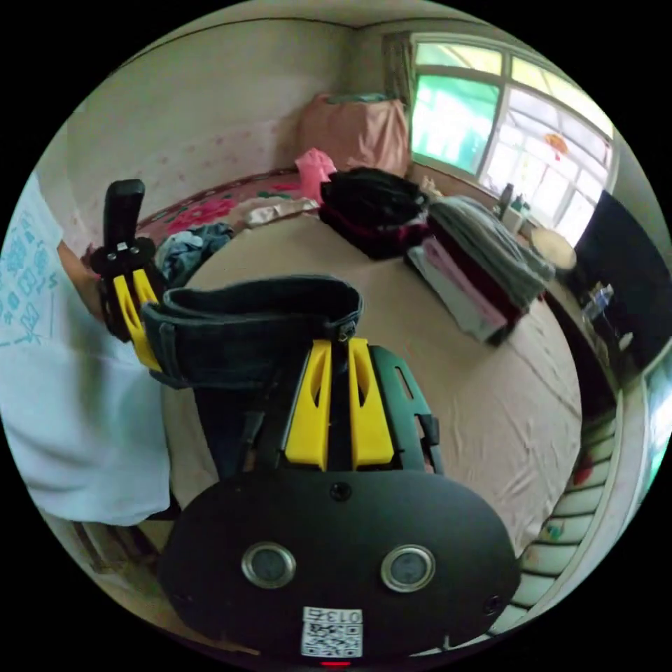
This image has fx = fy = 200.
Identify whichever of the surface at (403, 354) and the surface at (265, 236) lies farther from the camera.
the surface at (265, 236)

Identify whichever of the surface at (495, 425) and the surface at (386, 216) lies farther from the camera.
the surface at (386, 216)

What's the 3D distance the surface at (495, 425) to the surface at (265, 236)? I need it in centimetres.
roughly 96.3 cm

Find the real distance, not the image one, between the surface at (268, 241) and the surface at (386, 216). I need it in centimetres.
roughly 43.7 cm

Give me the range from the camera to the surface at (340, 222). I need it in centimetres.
roughly 67.1 cm

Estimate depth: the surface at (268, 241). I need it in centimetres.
roughly 65.8 cm

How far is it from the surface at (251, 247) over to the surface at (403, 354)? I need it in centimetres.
roughly 64.0 cm

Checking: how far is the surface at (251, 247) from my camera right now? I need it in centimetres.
roughly 63.7 cm

